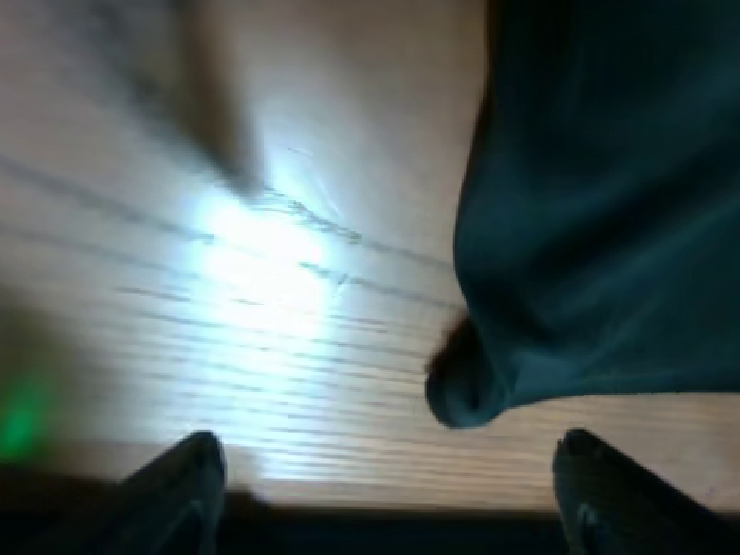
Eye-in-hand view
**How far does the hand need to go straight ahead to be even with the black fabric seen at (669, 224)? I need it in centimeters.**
6.7 cm

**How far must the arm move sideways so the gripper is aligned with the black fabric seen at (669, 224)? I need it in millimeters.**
Right: 82 mm

